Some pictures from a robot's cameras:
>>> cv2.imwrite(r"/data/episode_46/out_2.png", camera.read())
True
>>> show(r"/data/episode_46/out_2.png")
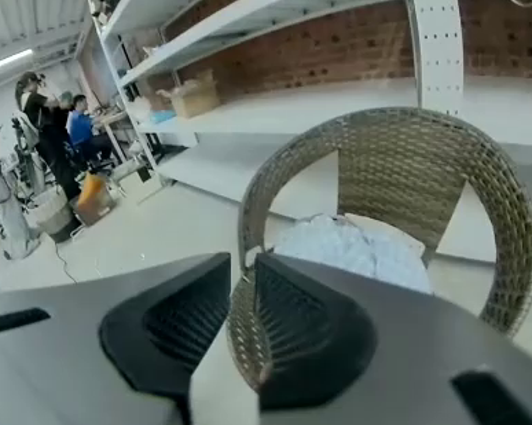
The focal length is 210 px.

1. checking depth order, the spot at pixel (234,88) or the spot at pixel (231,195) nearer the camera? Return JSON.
{"value": "spot at pixel (231,195)"}
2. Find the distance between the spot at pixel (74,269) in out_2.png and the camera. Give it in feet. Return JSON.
{"value_ft": 3.7}
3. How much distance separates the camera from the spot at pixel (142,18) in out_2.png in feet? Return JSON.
{"value_ft": 3.0}
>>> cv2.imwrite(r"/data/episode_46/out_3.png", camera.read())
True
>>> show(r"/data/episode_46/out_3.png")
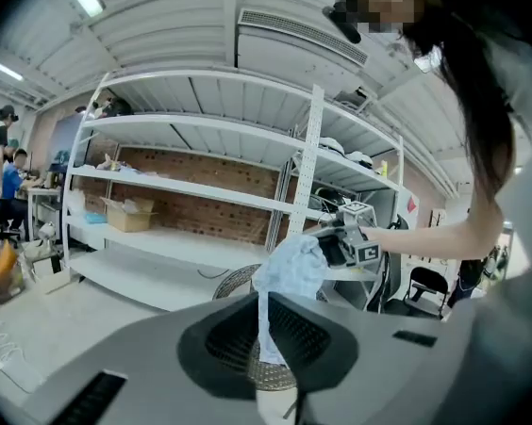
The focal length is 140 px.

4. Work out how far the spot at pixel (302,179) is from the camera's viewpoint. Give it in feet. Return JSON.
{"value_ft": 2.9}
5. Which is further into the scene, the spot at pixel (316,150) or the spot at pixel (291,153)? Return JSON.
{"value": "spot at pixel (291,153)"}
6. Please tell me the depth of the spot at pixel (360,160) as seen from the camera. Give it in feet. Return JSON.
{"value_ft": 3.4}
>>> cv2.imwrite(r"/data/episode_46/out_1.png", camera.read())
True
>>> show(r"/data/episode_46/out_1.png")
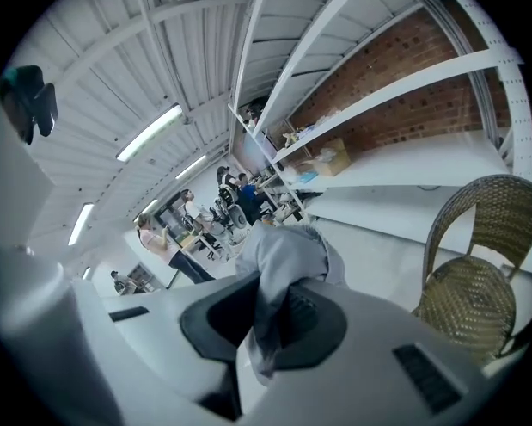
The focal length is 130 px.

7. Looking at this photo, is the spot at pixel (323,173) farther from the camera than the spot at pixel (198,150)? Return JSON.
{"value": false}
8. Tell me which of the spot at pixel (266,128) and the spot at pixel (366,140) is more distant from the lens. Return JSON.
{"value": "spot at pixel (266,128)"}
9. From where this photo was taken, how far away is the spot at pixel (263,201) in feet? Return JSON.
{"value_ft": 9.9}
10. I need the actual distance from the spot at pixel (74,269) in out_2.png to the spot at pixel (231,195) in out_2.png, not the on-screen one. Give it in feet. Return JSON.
{"value_ft": 4.0}
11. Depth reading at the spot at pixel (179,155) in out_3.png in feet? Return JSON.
{"value_ft": 4.4}
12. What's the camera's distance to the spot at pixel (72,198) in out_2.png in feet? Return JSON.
{"value_ft": 5.3}
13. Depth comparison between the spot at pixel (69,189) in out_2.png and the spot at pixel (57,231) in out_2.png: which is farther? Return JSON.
{"value": "spot at pixel (69,189) in out_2.png"}
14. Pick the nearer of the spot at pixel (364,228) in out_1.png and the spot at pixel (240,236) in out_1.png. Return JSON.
{"value": "spot at pixel (364,228) in out_1.png"}
